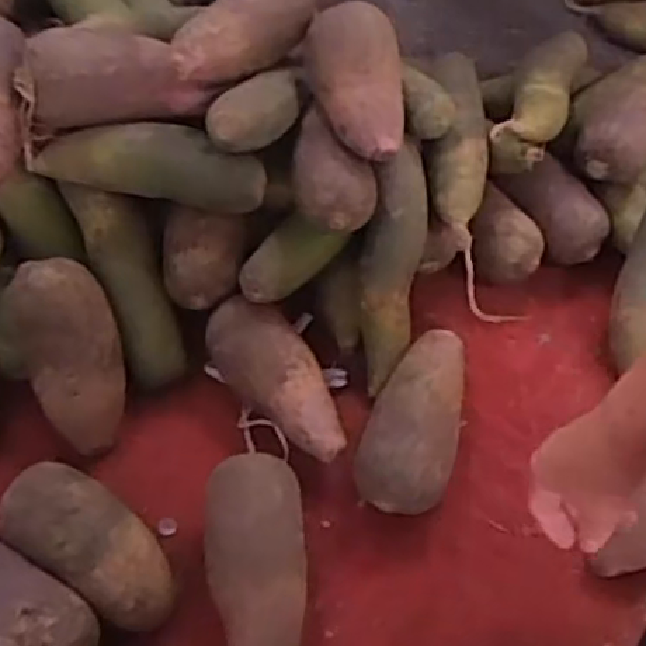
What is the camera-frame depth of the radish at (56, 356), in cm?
69.0
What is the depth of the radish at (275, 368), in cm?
70.9
